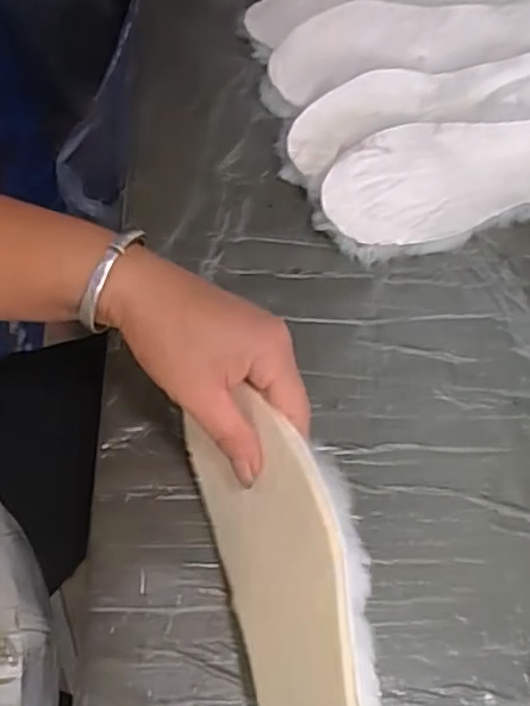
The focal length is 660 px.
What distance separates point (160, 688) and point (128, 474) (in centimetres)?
12.3

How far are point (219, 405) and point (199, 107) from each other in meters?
0.305

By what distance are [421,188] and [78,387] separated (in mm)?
295

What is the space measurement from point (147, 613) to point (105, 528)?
0.181 feet

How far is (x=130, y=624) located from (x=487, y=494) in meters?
0.234

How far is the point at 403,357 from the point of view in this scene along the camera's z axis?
46.3 cm

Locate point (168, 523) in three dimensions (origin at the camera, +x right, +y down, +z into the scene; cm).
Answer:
(-5.7, 10.4, 39.2)

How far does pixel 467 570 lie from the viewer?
0.396 m

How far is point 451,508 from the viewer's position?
1.364 ft

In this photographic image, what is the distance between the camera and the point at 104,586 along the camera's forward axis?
1.219 feet

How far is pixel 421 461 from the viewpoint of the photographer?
0.429 meters

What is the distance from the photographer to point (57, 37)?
910 millimetres

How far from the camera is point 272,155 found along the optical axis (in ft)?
1.728

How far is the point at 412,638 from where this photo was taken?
378mm

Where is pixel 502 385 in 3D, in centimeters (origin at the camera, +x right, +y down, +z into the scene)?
(16.6, 2.5, 46.1)

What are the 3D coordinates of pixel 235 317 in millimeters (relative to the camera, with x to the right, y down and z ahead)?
(-14, -16, 331)

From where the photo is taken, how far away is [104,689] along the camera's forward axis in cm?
34.8
